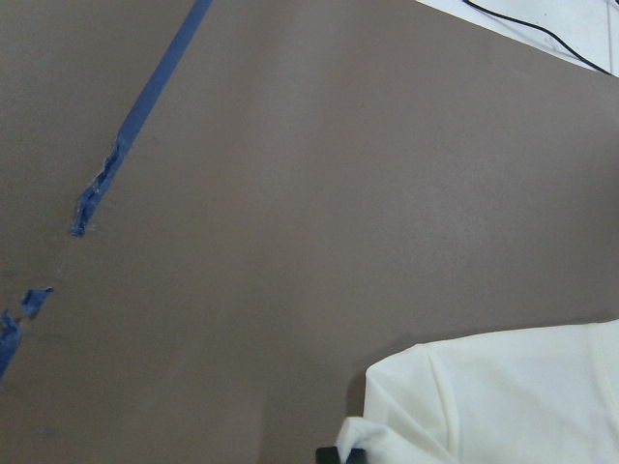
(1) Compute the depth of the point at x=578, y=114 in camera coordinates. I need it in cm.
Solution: 33.2 cm
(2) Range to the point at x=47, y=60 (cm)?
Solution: 25.5 cm
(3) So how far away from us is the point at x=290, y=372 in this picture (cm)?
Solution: 21.6 cm
